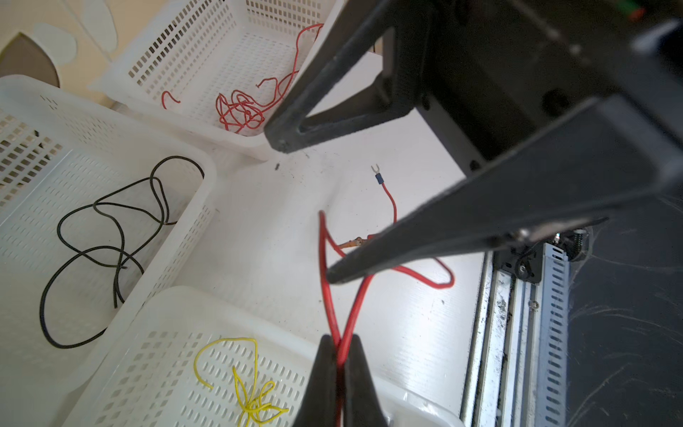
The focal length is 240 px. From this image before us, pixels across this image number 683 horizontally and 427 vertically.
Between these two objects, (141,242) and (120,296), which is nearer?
(120,296)

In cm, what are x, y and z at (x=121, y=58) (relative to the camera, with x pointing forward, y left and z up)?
(34.9, 32.3, 21.2)

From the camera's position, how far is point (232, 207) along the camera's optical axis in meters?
0.389

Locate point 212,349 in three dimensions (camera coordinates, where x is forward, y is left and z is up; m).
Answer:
(0.317, 0.171, -0.171)

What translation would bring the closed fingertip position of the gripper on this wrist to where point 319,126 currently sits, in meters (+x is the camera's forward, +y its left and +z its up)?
(0.010, 0.009, 0.086)

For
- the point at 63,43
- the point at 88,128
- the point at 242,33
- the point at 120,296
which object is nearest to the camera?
the point at 120,296

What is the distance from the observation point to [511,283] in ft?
1.211

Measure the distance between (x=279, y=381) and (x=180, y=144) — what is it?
1.022ft

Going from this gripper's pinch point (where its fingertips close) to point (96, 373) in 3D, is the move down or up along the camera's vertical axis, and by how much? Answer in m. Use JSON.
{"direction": "down", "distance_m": 0.087}

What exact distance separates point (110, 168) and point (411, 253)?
0.527 m

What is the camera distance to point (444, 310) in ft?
1.153

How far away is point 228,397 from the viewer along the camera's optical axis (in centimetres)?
29.9

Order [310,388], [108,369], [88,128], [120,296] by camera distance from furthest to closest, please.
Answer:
1. [88,128]
2. [120,296]
3. [108,369]
4. [310,388]

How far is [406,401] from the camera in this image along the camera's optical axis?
0.222 meters

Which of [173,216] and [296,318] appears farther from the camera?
[173,216]

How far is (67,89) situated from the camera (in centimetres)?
40.0

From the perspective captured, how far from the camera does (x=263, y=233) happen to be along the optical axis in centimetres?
37.7

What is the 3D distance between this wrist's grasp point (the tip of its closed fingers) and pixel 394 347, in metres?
0.279

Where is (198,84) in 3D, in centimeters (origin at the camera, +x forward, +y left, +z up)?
(45.6, 27.4, 23.0)

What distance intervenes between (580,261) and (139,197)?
71.7 cm

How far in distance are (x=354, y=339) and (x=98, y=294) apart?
425 mm

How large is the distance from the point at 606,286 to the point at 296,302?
0.481 m

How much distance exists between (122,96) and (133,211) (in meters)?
0.157

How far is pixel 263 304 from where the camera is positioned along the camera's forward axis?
342mm

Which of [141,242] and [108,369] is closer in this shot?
[108,369]

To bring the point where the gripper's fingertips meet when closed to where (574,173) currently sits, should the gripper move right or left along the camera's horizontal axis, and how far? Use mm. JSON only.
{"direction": "right", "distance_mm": 49}

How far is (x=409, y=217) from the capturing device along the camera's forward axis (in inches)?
2.53
